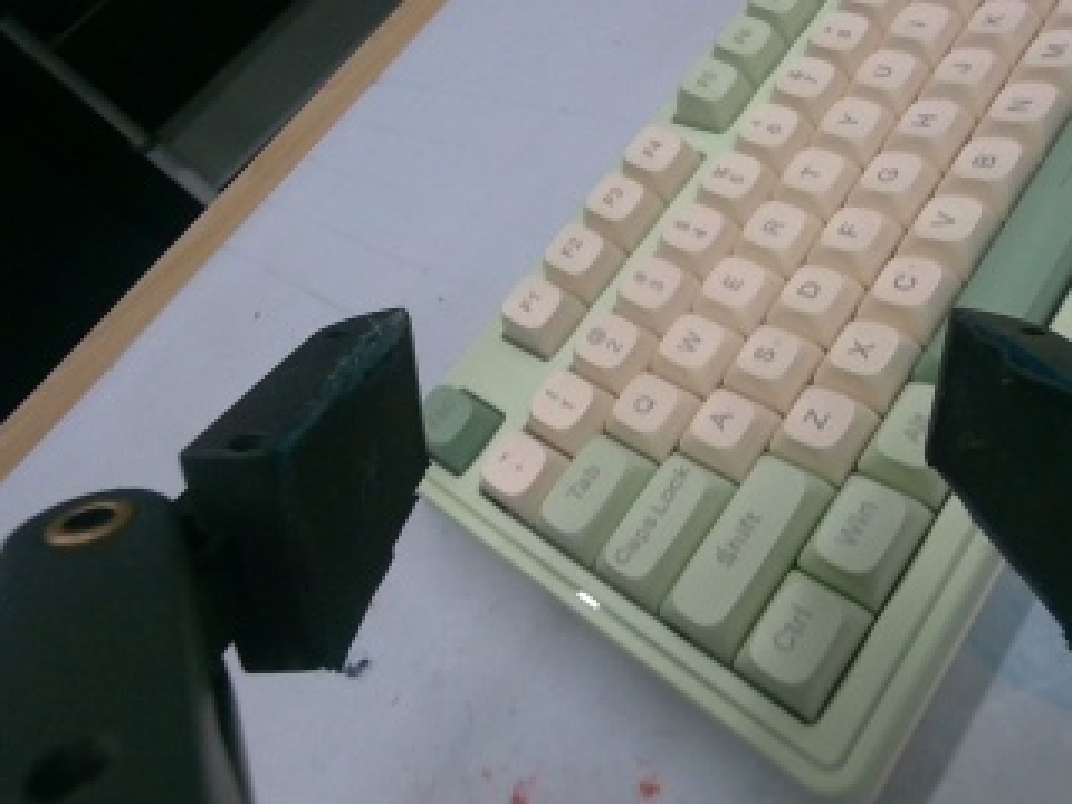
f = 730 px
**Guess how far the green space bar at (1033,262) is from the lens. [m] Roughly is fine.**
That's 0.15 metres.

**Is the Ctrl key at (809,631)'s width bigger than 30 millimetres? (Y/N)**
N

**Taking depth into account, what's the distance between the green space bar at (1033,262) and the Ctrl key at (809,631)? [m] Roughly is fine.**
That's roughly 0.09 metres.

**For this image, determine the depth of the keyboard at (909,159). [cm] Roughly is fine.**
It's roughly 18 centimetres from the lens.

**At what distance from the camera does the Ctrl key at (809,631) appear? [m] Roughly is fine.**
About 0.13 metres.

